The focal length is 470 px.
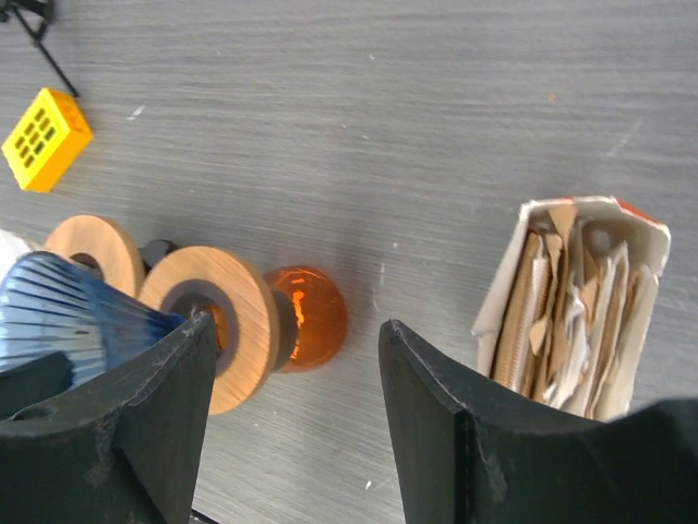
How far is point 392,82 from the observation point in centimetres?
37.8

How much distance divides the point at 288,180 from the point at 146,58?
21.7cm

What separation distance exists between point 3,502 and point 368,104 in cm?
37.6

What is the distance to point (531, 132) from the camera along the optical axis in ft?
1.124

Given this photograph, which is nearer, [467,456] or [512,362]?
[467,456]

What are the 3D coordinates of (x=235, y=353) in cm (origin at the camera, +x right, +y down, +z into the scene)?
(-6.5, 5.1, 26.1)

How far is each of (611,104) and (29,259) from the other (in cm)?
35.4

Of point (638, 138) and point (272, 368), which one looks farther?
point (638, 138)

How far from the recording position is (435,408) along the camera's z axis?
3.40 inches

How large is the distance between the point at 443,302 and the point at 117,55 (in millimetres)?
424

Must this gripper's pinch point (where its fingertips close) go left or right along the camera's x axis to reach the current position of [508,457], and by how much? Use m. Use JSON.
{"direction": "right", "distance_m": 0.036}

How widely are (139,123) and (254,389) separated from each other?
0.346 m

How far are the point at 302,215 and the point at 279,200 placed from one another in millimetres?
27

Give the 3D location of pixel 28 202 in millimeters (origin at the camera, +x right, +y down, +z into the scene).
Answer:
(-387, -72, 535)

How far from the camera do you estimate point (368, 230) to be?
384mm

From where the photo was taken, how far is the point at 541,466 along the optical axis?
5.2cm

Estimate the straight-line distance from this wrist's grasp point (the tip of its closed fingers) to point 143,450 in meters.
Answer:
0.074

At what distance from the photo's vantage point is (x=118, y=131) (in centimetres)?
48.3

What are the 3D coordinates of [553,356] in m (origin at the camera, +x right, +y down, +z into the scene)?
(0.092, 0.043, 0.221)

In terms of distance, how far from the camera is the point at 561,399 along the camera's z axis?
215 mm

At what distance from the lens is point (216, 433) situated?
0.435 meters

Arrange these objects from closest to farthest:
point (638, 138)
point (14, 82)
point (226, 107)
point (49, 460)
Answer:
point (49, 460), point (638, 138), point (226, 107), point (14, 82)

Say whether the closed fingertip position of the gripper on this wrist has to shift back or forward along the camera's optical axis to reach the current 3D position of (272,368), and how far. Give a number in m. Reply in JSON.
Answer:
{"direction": "forward", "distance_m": 0.115}

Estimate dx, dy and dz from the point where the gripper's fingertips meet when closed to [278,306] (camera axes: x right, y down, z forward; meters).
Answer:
(-0.027, 0.007, 0.139)

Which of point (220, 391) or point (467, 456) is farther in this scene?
point (220, 391)

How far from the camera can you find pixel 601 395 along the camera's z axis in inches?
8.41

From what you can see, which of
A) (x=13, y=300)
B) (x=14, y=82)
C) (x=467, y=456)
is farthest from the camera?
(x=14, y=82)
